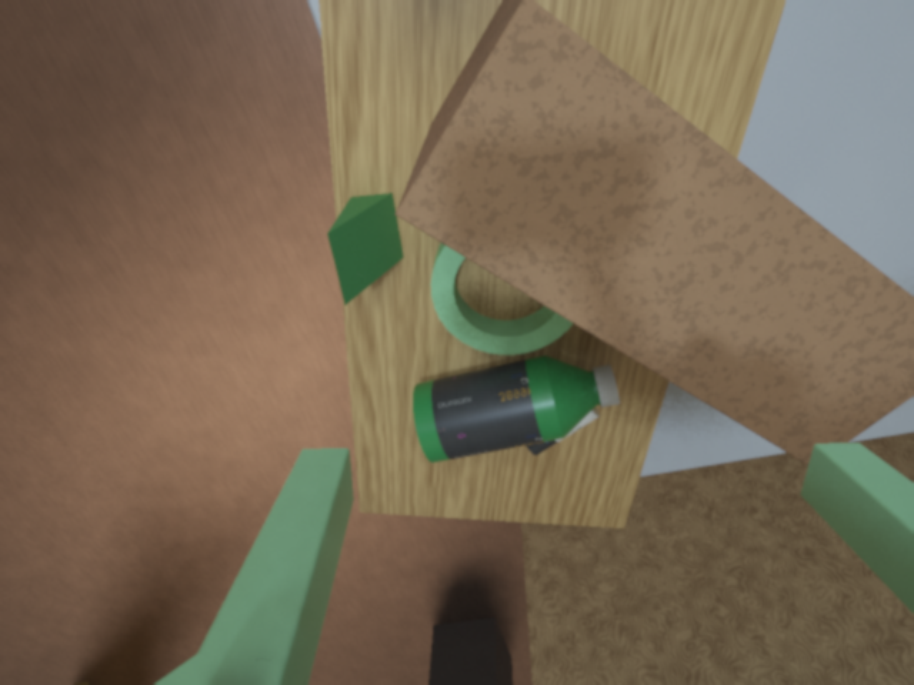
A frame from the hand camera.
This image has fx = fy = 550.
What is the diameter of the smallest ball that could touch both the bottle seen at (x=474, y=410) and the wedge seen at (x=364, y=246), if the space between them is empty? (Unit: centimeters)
roughly 10 centimetres
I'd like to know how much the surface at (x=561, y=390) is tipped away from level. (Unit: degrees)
roughly 54 degrees
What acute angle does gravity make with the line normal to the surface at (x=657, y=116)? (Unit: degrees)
roughly 0 degrees
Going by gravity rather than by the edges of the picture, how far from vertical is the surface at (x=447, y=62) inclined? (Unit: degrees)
roughly 90 degrees
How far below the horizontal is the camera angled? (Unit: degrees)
roughly 57 degrees
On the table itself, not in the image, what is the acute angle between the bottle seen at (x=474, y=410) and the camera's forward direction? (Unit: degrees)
roughly 70 degrees
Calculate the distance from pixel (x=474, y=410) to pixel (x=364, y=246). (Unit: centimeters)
roughly 14 centimetres
